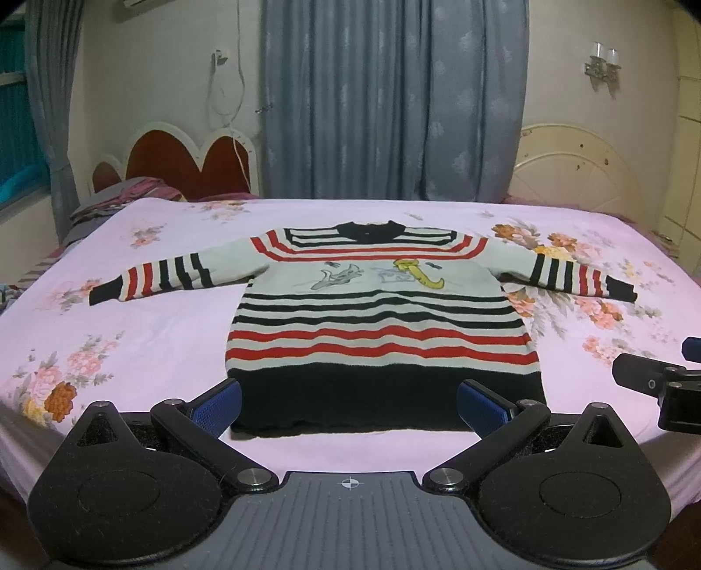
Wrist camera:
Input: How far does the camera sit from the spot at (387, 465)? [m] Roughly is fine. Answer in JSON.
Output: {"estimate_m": 0.30}
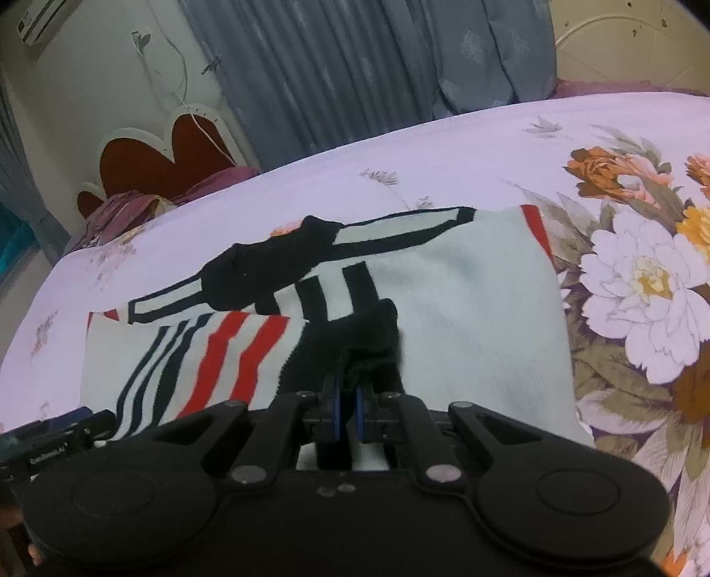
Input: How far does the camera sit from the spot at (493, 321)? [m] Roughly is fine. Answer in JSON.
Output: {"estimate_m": 0.19}
